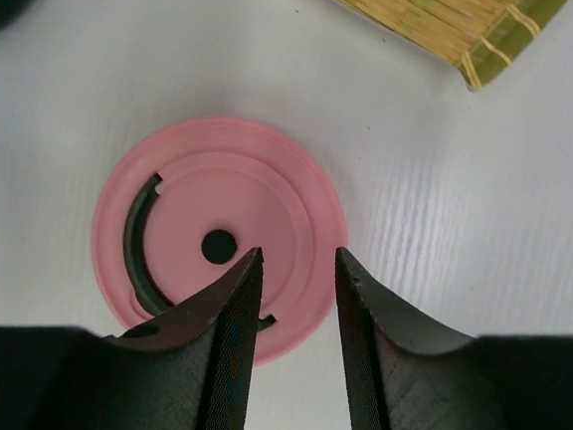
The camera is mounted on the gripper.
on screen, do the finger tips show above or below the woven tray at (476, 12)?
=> Below
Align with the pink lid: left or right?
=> Left
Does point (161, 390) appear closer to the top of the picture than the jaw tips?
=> No
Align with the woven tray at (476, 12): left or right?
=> Right
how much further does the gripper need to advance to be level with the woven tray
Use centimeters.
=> 9.0 cm
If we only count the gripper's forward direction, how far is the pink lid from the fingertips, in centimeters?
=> 4.1 cm
